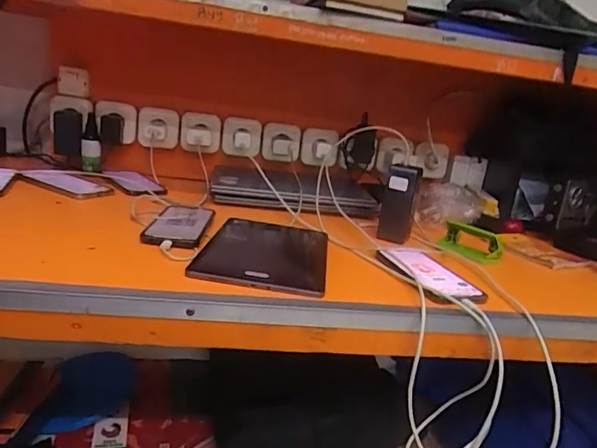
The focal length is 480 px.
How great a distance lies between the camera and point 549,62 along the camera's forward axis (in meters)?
0.904

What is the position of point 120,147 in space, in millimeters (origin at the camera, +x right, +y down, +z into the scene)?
(-374, -162, 1005)

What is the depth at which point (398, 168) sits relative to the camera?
31.71 inches

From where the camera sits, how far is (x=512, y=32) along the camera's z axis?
35.53 inches

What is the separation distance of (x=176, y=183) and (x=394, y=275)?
0.633 meters

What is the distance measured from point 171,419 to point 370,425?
43.1 cm

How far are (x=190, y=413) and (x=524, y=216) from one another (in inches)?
34.88

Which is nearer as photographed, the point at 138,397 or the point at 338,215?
the point at 338,215

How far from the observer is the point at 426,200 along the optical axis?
1.054 meters

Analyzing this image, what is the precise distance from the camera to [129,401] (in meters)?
1.074

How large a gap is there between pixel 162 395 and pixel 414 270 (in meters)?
0.711

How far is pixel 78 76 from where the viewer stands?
973 mm

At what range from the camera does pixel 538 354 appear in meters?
0.580

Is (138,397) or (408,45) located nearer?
(408,45)

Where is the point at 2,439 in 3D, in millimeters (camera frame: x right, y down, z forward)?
(-563, 410, 908)

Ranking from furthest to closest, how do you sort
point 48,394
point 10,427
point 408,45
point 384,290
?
point 48,394 > point 10,427 > point 408,45 > point 384,290

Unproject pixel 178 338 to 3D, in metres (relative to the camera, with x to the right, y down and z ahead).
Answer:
(-0.125, 0.120, 0.501)

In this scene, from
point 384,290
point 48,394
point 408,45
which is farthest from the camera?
point 48,394

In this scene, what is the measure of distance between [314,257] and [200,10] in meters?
0.563

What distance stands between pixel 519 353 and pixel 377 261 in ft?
0.737

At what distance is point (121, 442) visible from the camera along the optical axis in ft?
3.185

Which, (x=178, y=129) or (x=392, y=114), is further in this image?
(x=392, y=114)

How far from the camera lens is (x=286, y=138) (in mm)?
1045
